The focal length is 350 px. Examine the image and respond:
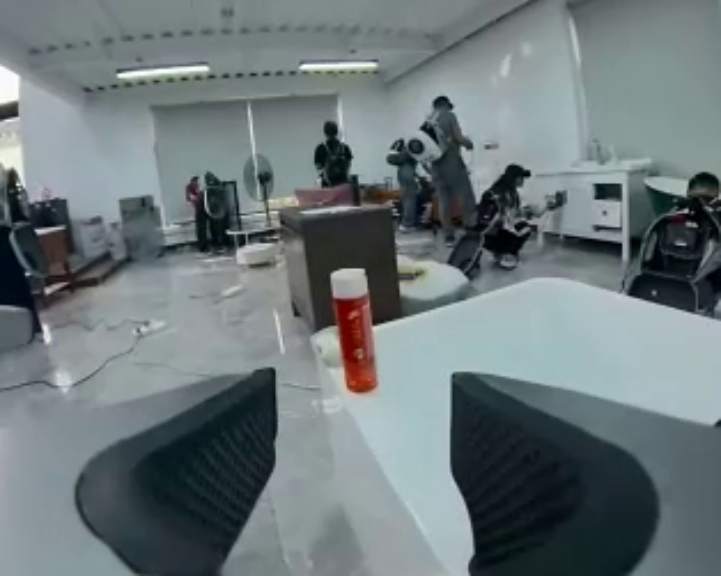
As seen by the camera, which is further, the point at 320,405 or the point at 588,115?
the point at 588,115

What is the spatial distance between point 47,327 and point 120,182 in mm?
3515

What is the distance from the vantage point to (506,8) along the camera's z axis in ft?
11.71

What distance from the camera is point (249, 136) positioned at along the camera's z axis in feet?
18.73

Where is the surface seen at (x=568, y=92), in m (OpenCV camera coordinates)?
(2.617, -2.270, 3.490)

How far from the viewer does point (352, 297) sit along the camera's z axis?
2.033 feet

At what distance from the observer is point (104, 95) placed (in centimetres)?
462.5

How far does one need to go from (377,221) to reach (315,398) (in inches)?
39.14

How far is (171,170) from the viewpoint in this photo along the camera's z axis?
17.873 ft

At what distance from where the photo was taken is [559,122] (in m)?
3.75

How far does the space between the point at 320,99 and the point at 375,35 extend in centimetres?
168.7

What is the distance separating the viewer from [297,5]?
3.51 m

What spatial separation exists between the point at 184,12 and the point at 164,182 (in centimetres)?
304.1

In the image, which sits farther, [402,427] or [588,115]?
[588,115]

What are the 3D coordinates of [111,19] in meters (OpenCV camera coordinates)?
(-3.140, -3.105, 2.897)

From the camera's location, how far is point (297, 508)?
46.77 inches

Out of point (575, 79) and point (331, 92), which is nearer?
point (575, 79)

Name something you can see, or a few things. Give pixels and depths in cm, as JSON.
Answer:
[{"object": "red bottle", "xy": [350, 331], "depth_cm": 63.5}]
